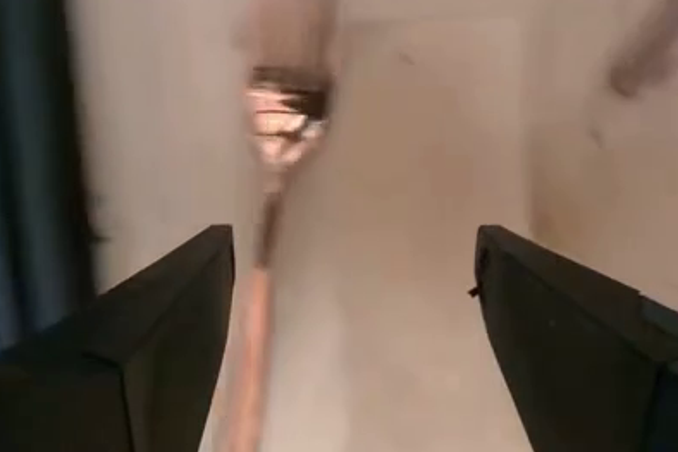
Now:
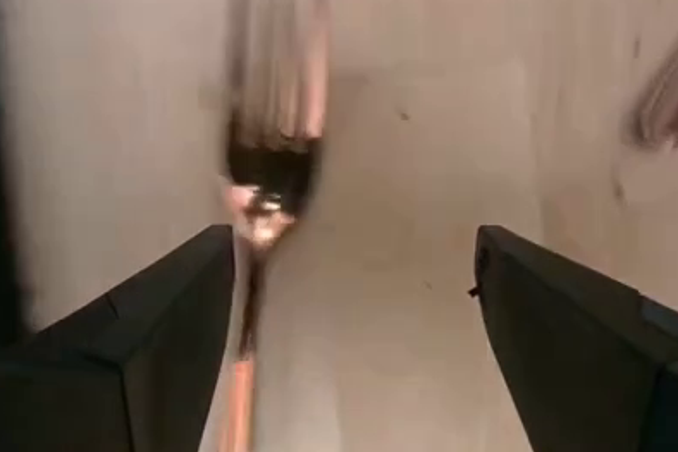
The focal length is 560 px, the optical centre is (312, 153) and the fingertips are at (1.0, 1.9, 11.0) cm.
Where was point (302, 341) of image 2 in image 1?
[313, 264]
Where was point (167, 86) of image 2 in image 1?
[207, 31]
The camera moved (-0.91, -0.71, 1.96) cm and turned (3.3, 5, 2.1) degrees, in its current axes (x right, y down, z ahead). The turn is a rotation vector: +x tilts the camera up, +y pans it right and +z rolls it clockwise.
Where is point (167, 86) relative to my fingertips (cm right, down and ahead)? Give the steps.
Same point in image 1: (207, 31)
Lens distortion: small
With the camera's turn undone = (207, 31) rotated by (-3.3, -5, -2.1) degrees = (153, 67)
Shift in y = 67 - 86 = -19 px
Pixels from centre = 67 - 153 = -86 px
Depth = (focal length * move down - pixels from centre * move ahead) / shift = (560 * (-0.71) - (-86) * 1.96) / (-19) = (-397.6 - (-168.56)) / (-19) = -229.04 / (-19) = 12.1 cm
Right of the camera = (x - centre x) * depth / focal length = (167 - 312) * 12.1 / 560 = -3.1 cm
Down from the camera = (y - centre y) * depth / focal length = (86 - 153) * 12.1 / 560 = -1.4 cm
From the fingertips = (right, down, depth) - fingertips = (-3.1, -1.4, 12.1) - (1.0, 1.9, 11.0) = (-4.1, -3.3, 1.1) cm
Is that point where the fingertips would close? no
